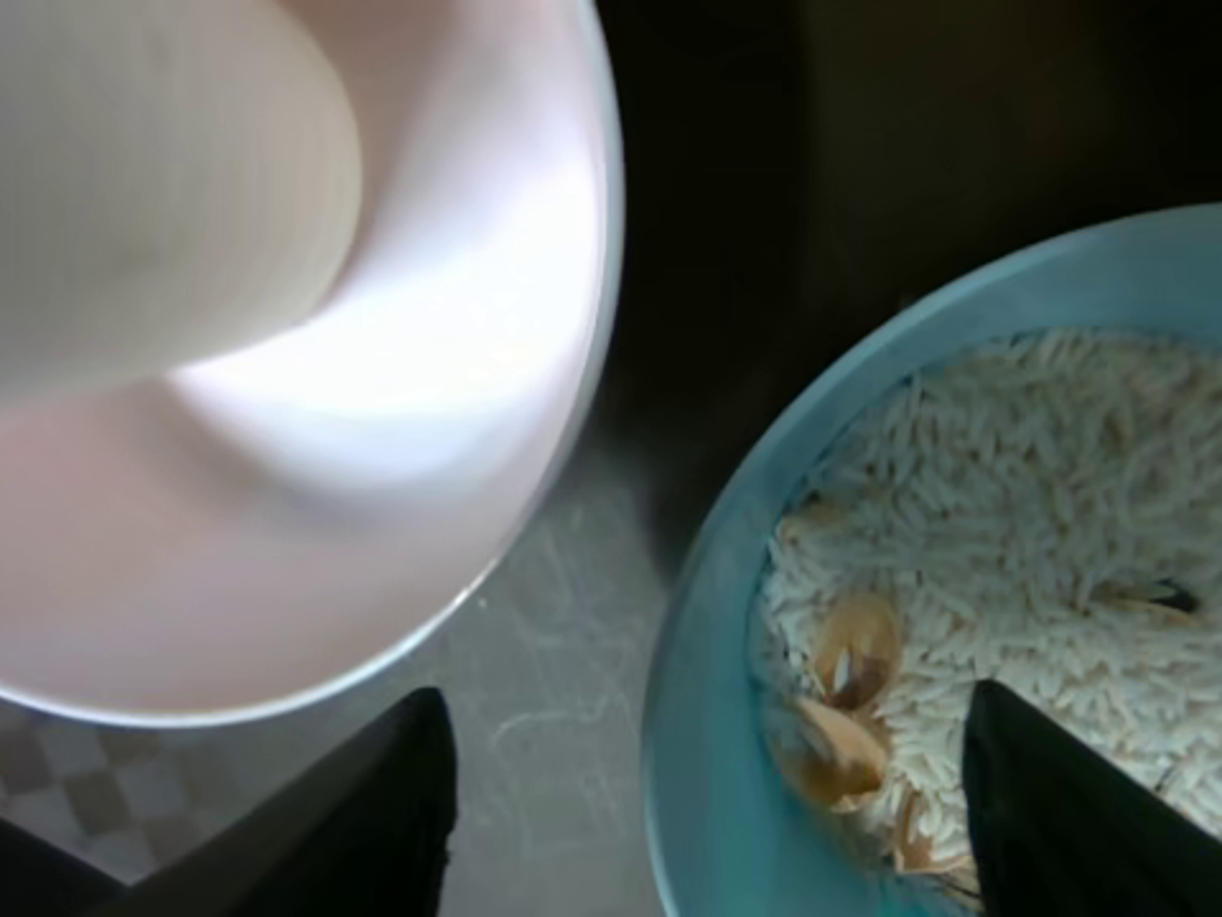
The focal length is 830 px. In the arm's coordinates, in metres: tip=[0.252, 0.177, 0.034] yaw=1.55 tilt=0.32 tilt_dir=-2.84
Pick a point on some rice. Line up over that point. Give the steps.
Rice: pixel (1093, 462)
Where the gripper would land: (716, 647)
Gap right in the picture ≈ 0.058 m
Gap up in the picture ≈ 0.029 m
Picture right, in the arm's axes = (cos(yaw), sin(yaw)) = (cos(1.55), sin(1.55)) = (0.021, 1.000)
Picture up, in the arm's axes = (-sin(yaw), cos(yaw)) = (-1.000, 0.021)
Move = gap right · picture right + gap up · picture up = 0.058 · (0.021, 1.000) + 0.029 · (-1.000, 0.021) = (-0.028, 0.059) m
Target = tip + move = (0.252, 0.177) + (-0.028, 0.059) = (0.224, 0.236) m
Distance to move = √((-0.028)² + 0.059²) = 0.065 m
Lined up to begin with (within 0.02 m)? 0.065 ≥ 0.02, so no
